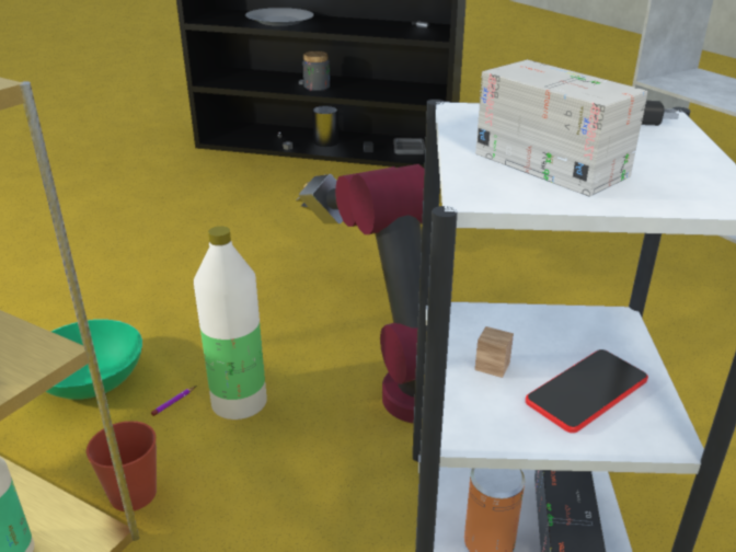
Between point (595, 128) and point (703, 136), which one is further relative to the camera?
point (703, 136)

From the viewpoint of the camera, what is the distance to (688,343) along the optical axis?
52.15 inches

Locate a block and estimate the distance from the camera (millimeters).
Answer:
[494, 352], 793 millimeters

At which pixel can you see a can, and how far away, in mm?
[493,509], 856 mm

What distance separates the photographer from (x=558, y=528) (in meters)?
0.867

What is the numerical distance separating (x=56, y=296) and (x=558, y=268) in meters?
1.032

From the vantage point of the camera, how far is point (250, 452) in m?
1.095

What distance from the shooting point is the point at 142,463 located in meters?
0.963

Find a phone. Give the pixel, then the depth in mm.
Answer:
(586,390), 773 mm

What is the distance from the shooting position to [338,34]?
189.2cm

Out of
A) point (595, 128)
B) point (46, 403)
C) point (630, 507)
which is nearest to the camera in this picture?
point (595, 128)

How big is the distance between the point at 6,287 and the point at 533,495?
111.2 cm

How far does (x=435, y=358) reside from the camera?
2.066 feet

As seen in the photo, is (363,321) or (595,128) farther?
(363,321)

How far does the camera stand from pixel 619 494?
3.333 ft

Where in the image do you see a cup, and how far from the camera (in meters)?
(135, 472), 0.961 meters

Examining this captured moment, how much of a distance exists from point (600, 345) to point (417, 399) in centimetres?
27.7

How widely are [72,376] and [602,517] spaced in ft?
2.864

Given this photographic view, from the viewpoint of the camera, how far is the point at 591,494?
911mm

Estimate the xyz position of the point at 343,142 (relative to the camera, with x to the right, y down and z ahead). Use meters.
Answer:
(-0.072, -0.395, 2.163)

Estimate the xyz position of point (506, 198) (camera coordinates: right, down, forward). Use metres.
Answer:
(0.113, -0.063, 0.588)
